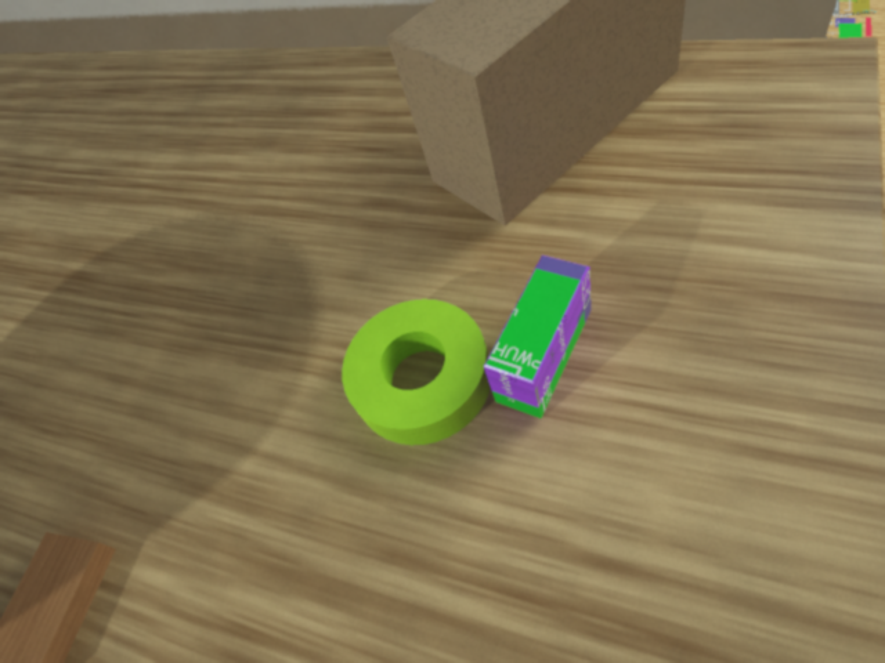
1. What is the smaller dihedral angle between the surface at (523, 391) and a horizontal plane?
about 90°
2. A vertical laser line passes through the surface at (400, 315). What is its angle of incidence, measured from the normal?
about 0°
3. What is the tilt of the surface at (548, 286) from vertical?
about 90°
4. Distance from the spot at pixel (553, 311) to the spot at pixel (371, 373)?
about 9.1 cm
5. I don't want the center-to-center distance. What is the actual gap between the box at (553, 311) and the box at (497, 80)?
about 5.7 cm
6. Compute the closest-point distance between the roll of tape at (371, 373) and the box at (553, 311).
about 0.5 cm
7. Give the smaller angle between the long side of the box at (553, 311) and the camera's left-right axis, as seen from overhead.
about 62°
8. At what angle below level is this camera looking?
about 55°
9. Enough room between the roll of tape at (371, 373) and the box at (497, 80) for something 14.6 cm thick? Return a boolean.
false
